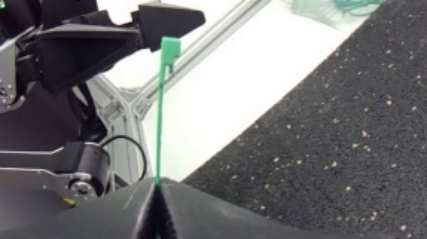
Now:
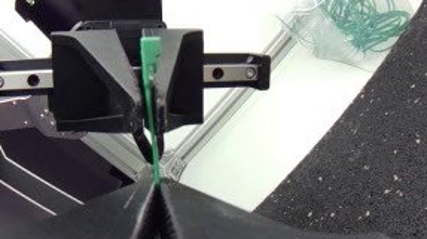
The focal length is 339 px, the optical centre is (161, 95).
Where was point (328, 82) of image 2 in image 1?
[303, 35]
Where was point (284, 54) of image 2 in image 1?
[262, 5]
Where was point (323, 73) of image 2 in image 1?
[299, 26]
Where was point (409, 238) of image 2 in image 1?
[375, 192]
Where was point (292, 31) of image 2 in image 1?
out of view
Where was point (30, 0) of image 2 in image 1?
moved
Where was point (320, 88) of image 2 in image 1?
[295, 42]
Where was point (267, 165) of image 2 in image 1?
[235, 109]
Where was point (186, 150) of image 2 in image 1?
[154, 89]
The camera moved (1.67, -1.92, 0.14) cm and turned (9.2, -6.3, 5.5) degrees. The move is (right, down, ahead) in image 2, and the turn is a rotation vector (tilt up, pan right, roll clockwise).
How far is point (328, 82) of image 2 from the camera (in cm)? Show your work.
Match in image 1: (303, 35)
Lens distortion: too large to triangulate
Estimated depth ≈ 55.5 cm
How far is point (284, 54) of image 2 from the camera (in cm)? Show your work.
Match in image 1: (262, 5)
Lens distortion: too large to triangulate
Estimated depth ≈ 78.1 cm
